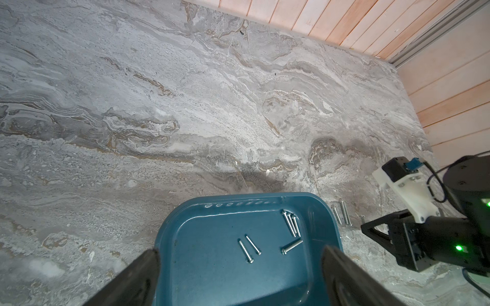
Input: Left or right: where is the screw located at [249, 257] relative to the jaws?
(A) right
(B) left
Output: A
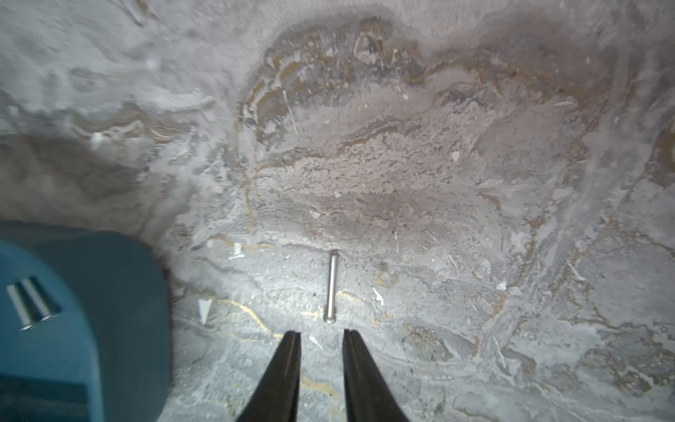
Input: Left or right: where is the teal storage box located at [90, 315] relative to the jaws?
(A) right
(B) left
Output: B
